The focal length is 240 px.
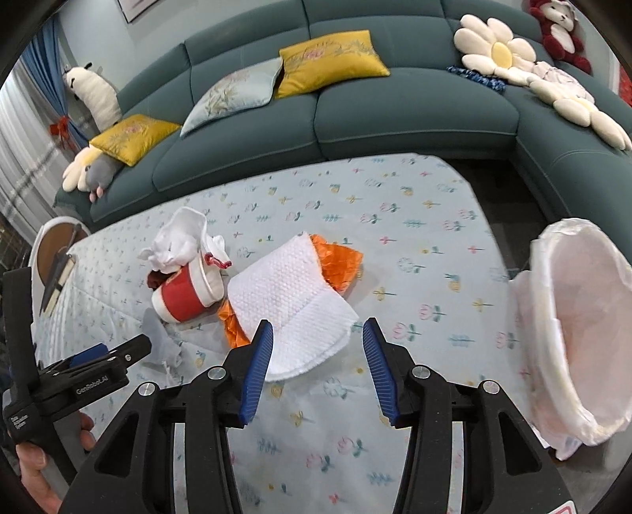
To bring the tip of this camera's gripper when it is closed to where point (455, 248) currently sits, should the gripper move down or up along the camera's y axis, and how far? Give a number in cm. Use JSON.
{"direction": "up", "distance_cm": 5.4}

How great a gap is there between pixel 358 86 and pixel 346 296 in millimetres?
756

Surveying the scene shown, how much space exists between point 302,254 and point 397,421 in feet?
0.576

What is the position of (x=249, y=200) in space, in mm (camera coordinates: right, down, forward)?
(-105, -101, 359)

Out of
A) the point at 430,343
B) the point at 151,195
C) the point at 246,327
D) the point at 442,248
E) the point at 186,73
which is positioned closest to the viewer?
the point at 430,343

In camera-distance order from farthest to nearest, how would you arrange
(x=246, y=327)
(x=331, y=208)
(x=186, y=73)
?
(x=186, y=73) → (x=331, y=208) → (x=246, y=327)

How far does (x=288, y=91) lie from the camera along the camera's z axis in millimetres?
736

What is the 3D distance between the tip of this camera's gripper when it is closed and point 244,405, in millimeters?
67

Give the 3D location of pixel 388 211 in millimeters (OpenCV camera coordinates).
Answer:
(83, -64, 277)

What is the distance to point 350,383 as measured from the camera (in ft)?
0.607

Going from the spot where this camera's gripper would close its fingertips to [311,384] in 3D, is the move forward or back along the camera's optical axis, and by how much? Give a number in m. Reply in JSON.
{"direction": "forward", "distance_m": 0.063}

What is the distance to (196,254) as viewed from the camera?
0.261 m

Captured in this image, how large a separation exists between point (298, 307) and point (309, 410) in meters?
0.093

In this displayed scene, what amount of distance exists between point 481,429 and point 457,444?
135 millimetres

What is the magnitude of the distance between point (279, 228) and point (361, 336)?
0.560 ft

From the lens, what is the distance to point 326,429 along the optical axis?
167 millimetres

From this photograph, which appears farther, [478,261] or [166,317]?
[166,317]

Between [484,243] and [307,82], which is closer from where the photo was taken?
[484,243]

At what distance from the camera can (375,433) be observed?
15.7 cm

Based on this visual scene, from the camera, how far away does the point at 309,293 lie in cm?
22.5

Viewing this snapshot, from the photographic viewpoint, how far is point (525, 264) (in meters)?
0.604

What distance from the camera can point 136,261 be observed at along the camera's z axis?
1.191 feet

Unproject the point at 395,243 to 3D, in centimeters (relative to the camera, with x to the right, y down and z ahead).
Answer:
(8.2, -2.4, 25.0)

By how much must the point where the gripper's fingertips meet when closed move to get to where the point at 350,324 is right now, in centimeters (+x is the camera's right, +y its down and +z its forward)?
(2.5, 0.9, 5.8)

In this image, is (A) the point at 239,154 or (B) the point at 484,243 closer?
(B) the point at 484,243

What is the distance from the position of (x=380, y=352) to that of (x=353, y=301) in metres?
0.135

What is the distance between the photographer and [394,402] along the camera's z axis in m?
0.068
